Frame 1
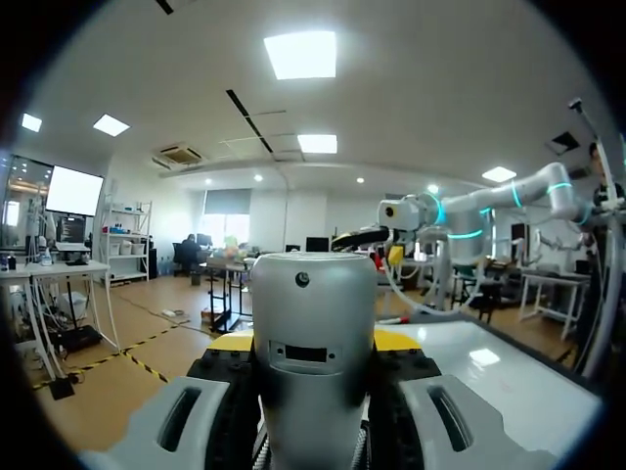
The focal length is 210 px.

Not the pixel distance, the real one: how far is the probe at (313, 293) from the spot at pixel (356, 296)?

About 0.7 inches.

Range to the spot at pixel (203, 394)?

It's 1.9 inches away.

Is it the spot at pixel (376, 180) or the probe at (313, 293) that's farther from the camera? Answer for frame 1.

The more distant is the spot at pixel (376, 180).

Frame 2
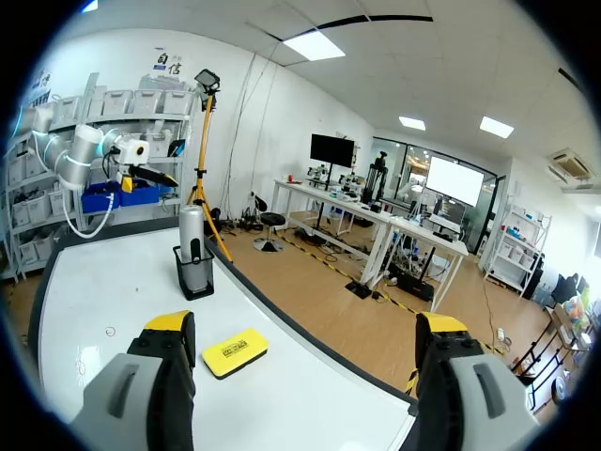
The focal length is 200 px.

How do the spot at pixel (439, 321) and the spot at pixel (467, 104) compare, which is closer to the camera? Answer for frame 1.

It's the spot at pixel (439, 321).

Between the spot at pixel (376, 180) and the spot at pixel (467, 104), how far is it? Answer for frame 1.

roughly 113.2 inches

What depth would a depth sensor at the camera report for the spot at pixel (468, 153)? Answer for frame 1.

Looks like 100.0 inches.

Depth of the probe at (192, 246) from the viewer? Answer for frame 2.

13.2 inches.

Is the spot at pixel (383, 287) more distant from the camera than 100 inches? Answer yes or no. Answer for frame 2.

No

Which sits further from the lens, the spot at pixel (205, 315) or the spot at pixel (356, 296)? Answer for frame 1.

The spot at pixel (205, 315) is the more distant one.

